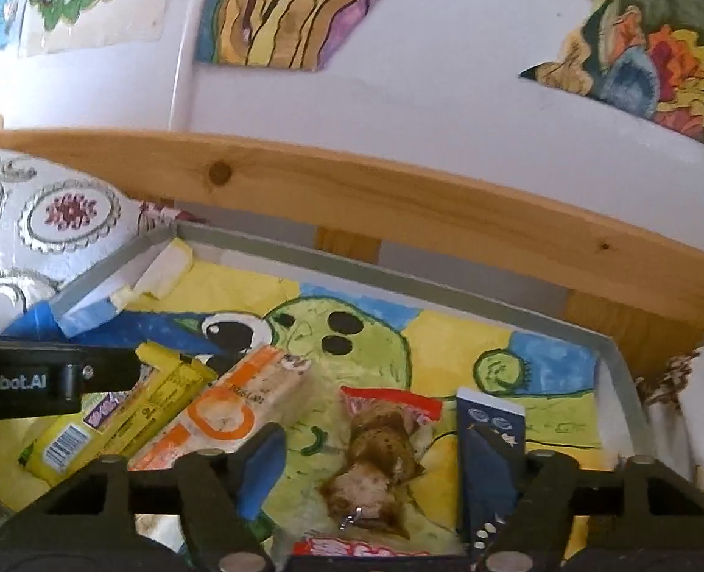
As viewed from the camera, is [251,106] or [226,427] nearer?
[226,427]

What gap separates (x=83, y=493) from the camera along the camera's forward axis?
7.1 centimetres

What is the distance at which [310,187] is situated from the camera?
322 millimetres

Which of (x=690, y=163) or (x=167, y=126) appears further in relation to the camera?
(x=167, y=126)

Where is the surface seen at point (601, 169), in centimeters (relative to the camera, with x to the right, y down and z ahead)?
(20.0, -9.8, 32.2)

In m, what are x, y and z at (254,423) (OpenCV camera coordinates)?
(-0.042, 0.058, 0.186)

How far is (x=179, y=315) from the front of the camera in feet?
0.976

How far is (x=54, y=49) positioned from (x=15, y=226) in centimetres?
32.5

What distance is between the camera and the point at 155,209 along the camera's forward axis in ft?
1.138

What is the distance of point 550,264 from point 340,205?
15.3 cm

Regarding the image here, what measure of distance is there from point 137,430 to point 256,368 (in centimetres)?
6.8

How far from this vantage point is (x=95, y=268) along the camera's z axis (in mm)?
278

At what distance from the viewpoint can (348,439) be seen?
0.208 metres

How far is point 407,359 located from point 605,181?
0.723 ft

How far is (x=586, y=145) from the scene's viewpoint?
0.320m

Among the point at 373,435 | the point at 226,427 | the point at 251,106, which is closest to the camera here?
the point at 226,427

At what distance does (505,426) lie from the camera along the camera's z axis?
243 mm

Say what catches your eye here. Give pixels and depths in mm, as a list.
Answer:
- tray (623, 374): 255 mm
- red-topped pouch (380, 452): 190 mm
